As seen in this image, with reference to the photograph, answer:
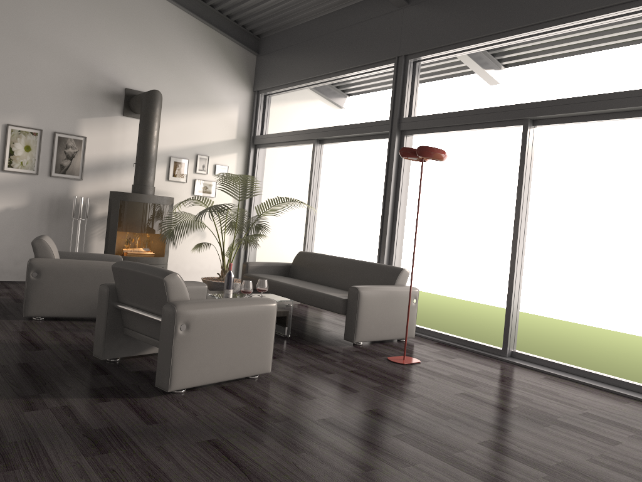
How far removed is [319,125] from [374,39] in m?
3.15

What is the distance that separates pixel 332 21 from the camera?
7.39m

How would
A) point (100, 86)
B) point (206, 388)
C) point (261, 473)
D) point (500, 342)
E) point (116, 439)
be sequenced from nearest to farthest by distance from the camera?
point (261, 473)
point (116, 439)
point (206, 388)
point (500, 342)
point (100, 86)

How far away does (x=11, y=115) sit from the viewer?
6817mm

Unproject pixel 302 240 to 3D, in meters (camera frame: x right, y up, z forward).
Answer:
(-0.32, -0.37, 9.66)

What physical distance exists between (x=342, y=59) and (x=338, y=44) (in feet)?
0.76

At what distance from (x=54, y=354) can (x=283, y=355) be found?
5.46 feet

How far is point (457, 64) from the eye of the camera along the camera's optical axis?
25.6 feet

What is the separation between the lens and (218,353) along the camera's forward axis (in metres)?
3.45

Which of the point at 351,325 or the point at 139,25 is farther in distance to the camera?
the point at 139,25

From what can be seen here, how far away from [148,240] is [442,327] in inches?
160

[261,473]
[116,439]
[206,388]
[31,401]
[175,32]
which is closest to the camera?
[261,473]

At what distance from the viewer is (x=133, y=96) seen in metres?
7.60

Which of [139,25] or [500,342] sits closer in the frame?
[500,342]

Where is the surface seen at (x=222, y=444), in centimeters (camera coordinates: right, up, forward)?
(-47, -107, 265)

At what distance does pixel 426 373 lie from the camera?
4317 mm

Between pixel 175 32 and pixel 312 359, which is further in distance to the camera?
pixel 175 32

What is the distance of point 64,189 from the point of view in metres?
7.24

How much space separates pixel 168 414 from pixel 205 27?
22.0 feet

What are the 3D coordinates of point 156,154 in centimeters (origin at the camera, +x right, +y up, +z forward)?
(-217, 86, 733)

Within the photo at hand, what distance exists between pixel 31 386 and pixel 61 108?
493 cm

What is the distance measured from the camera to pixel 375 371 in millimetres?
4247

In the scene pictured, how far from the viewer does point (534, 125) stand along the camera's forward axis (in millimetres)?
5140
